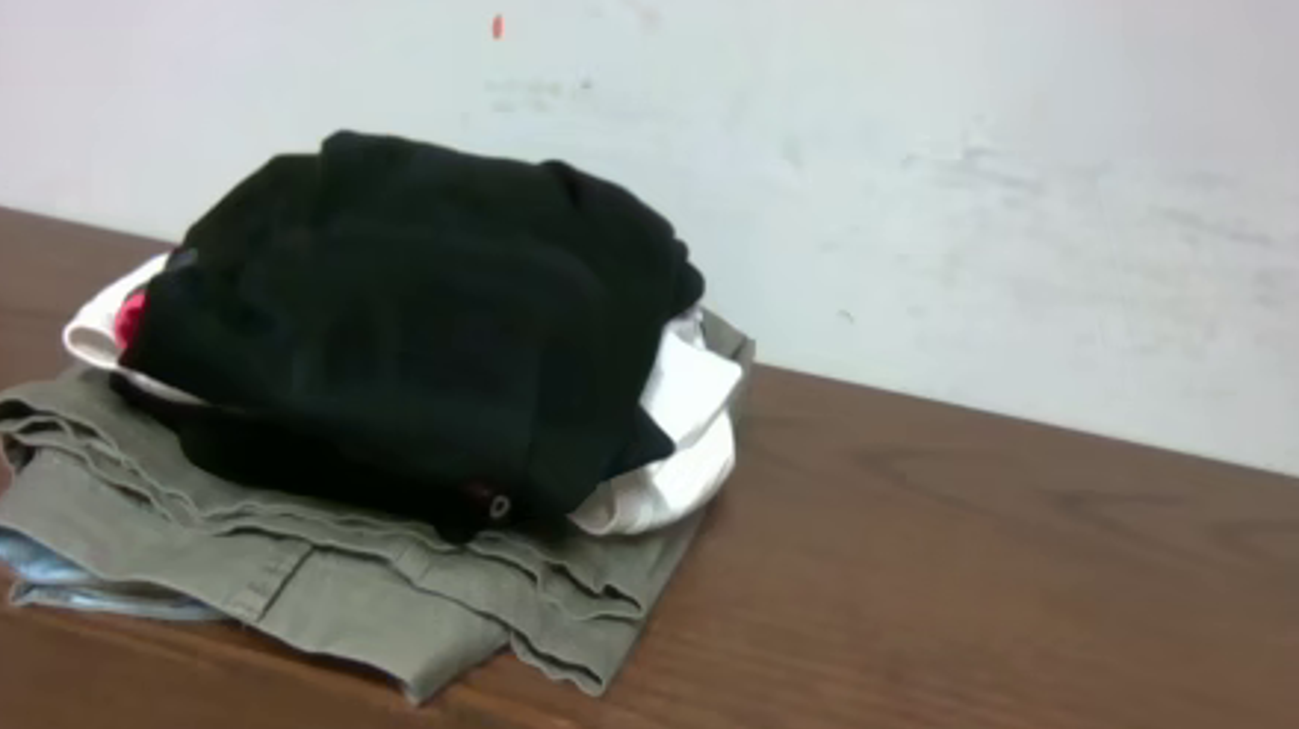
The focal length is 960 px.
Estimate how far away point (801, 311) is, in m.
0.589
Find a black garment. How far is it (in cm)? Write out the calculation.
Location: (417, 296)
Endpoints: (180, 253), (651, 368)
Size in pixels = sqrt((651 - 180)**2 + (368 - 253)**2) = 485 px
Actual size ~ 18.4 cm
Distance = focal length * actual size / size in pixels = 960 * 18.4 / 485 = 36.4 cm
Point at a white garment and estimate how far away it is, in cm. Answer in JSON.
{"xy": [653, 497], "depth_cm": 37.6}
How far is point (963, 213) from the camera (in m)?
0.551
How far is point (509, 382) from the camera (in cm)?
33.6
